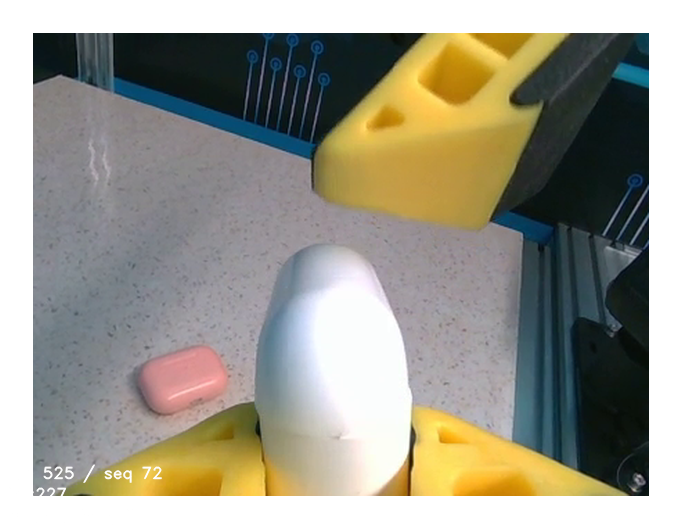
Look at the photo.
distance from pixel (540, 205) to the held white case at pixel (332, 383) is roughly 72 cm
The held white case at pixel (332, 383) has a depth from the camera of 7 cm.
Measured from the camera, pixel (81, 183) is 57 cm away.
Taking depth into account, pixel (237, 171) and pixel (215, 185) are 5 cm apart.
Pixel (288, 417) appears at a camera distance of 7 cm.
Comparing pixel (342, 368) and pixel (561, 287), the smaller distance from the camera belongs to pixel (342, 368).
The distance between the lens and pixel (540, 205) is 73 cm.
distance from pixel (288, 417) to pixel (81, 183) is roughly 59 cm
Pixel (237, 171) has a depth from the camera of 66 cm.
